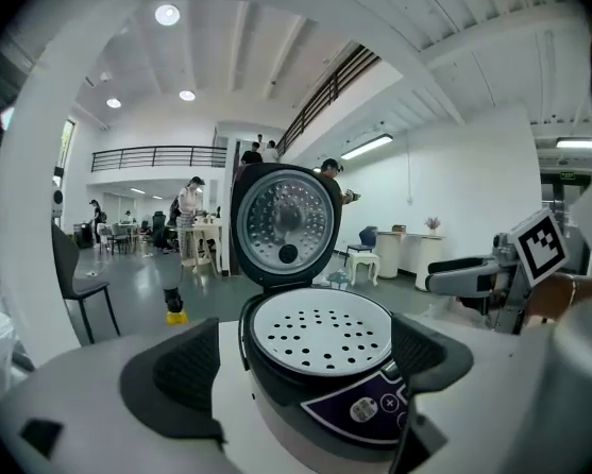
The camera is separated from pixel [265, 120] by 516 centimeters.
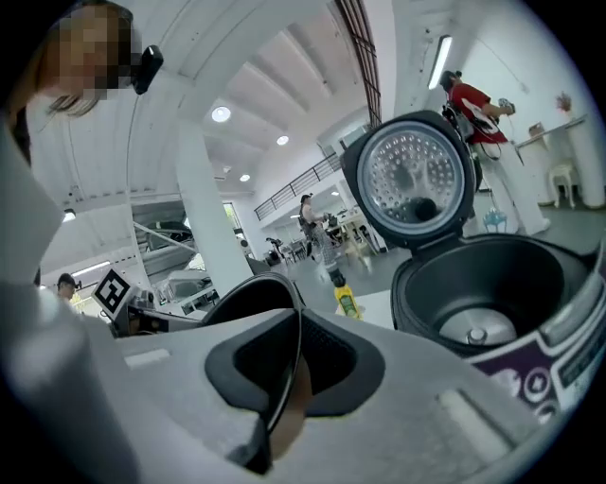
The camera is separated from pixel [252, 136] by 469 centimeters.
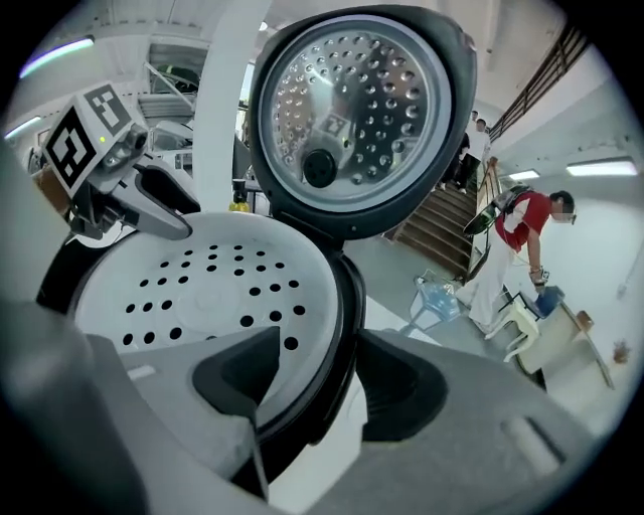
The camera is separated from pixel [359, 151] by 14 centimeters.
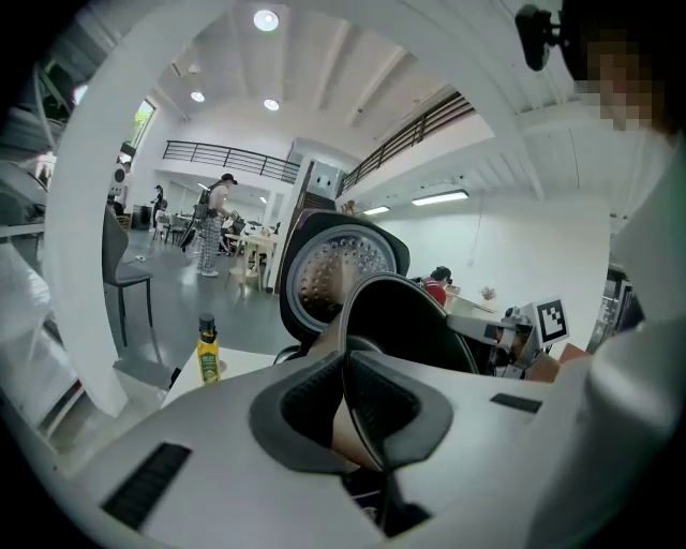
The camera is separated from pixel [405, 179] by 243 centimeters.
